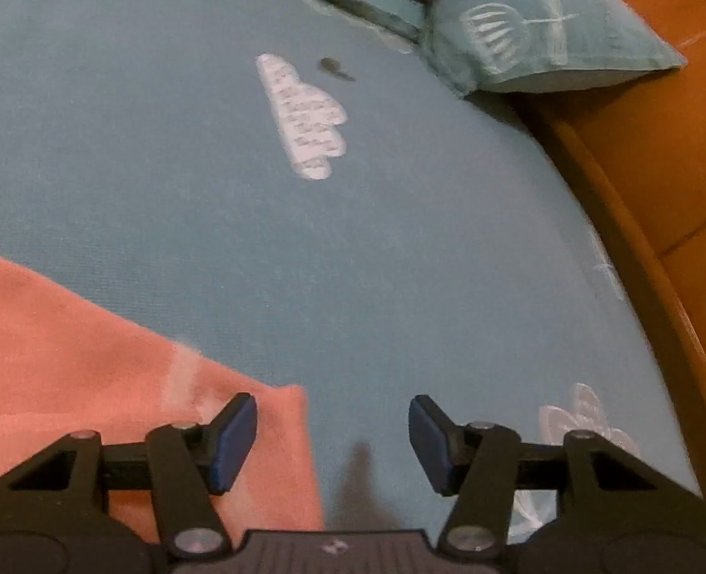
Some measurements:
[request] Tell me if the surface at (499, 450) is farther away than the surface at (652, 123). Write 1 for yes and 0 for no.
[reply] 0
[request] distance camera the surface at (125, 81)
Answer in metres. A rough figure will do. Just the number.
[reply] 0.23
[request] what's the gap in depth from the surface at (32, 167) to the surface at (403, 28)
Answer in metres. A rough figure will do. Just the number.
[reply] 0.42
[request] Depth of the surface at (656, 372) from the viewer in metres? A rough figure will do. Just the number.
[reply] 0.53
